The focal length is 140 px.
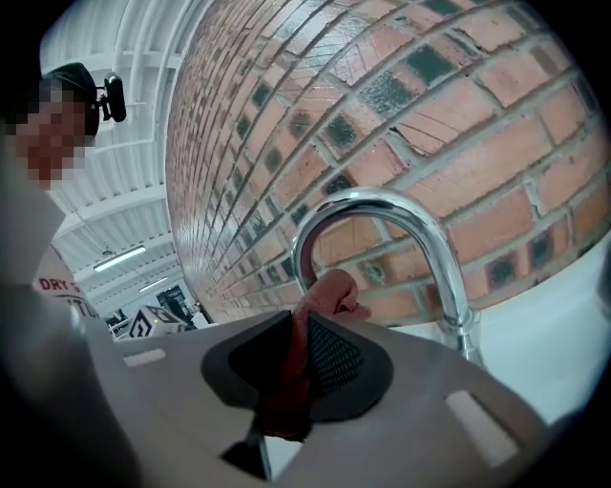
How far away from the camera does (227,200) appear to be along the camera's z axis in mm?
369

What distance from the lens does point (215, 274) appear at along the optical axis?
0.754m

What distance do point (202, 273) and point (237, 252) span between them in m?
0.916

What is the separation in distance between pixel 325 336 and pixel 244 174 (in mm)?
327

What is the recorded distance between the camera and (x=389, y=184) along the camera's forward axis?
0.144 m

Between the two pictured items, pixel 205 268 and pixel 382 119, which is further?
pixel 205 268

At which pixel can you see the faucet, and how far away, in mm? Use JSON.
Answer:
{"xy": [419, 223], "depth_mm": 80}

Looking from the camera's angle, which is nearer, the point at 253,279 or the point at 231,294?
the point at 253,279

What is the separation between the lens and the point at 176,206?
1.023 m

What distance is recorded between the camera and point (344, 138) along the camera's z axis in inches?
6.02

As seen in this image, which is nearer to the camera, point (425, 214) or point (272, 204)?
point (425, 214)

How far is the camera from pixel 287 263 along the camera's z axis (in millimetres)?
302

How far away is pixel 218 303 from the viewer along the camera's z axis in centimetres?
113.1

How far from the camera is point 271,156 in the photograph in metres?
0.227

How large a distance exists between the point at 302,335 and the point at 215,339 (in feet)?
0.213

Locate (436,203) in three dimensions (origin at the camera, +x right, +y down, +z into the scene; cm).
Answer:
(14.1, -4.1, 12.0)

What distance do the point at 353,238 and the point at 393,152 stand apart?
0.387 feet

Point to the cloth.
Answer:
(320,296)

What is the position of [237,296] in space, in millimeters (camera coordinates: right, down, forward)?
(-327, 267, 638)
